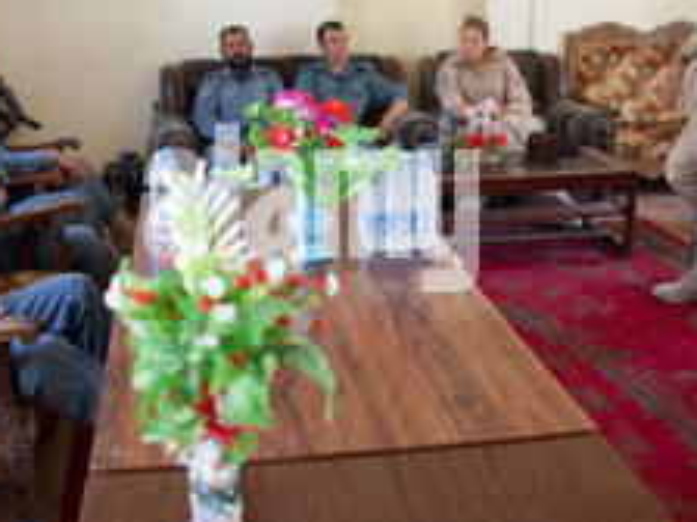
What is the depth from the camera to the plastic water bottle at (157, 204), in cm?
238.9
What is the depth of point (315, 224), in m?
2.420
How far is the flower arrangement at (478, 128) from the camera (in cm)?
420.1
